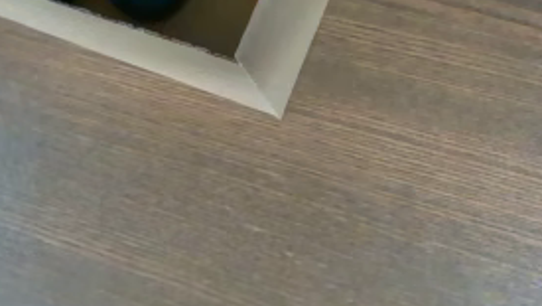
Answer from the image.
Say the depth of the spot at pixel (251, 297). 12.8 in.
How far is the spot at pixel (408, 275) from where the picture was taken? 12.4 in.
The spot at pixel (156, 139) — depth? 13.6 in.
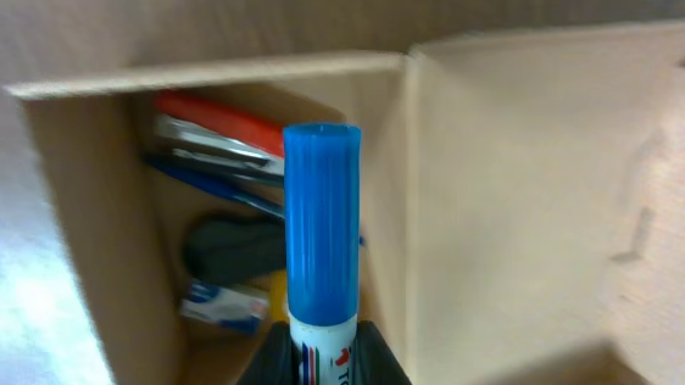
Say the depth of the spot at pixel (260, 169). 9.0 in.
How far is the spot at pixel (238, 210) from where the picture was taken? 9.7 in.
The spot at pixel (129, 280) — depth? 7.6 in.
